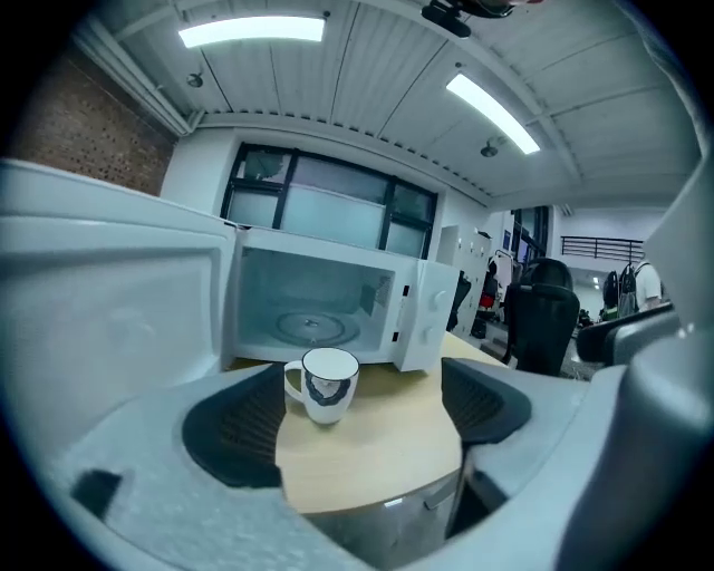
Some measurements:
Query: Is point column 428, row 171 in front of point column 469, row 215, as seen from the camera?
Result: yep
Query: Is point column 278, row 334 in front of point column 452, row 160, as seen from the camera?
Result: yep
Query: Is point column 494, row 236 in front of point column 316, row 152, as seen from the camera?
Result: nope
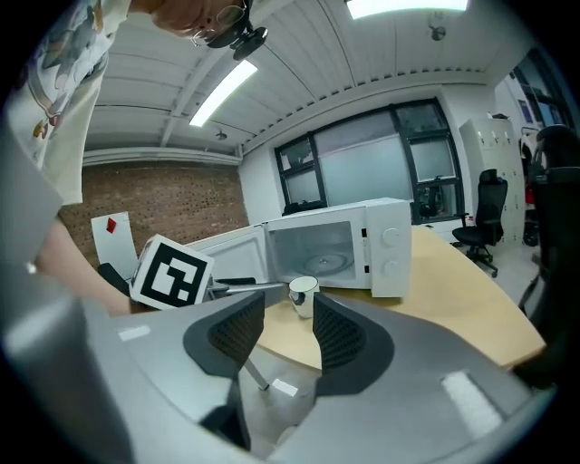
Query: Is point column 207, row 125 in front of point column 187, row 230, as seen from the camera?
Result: yep
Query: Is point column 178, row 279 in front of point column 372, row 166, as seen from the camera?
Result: yep
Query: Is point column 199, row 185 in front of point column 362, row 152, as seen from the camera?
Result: nope
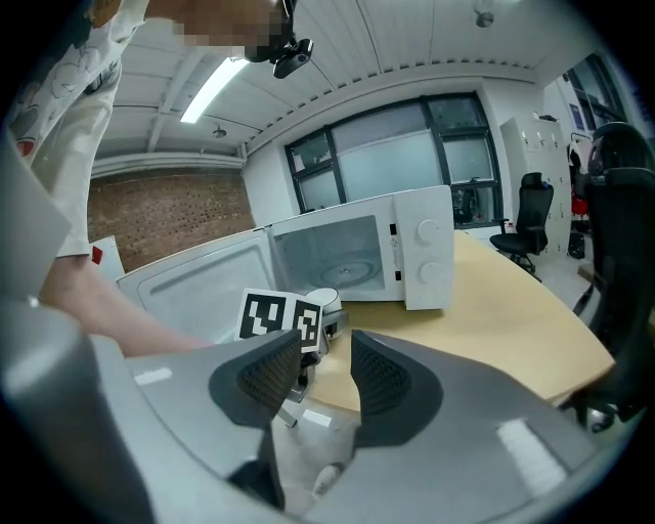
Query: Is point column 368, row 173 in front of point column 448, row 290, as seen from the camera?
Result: nope
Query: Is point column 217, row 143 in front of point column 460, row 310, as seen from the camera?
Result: nope
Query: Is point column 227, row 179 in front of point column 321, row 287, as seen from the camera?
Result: nope
